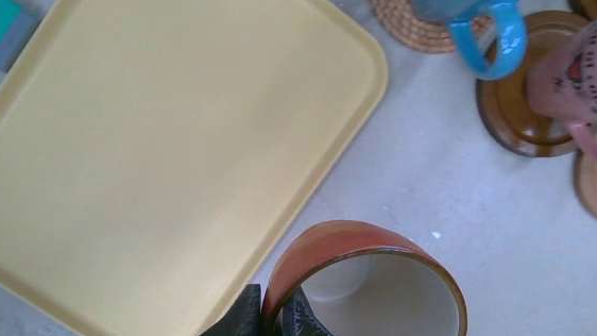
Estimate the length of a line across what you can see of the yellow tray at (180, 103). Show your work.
Physical size ≈ 22.1 cm
Opposite edges: (26, 47), (287, 224)
Size in the image = sqrt((287 - 26)^2 + (224 - 47)^2) = 315 px
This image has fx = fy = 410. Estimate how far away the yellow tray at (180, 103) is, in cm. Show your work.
Distance from the camera = focal length * physical size / size in the image = 410 * 22.1 / 315 = 28.8 cm
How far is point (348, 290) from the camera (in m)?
0.177
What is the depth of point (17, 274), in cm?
31.2
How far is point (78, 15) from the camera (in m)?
0.291
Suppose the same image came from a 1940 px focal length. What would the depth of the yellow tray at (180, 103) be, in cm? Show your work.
Distance from the camera = focal length * physical size / size in the image = 1940 * 22.1 / 315 = 136.1 cm
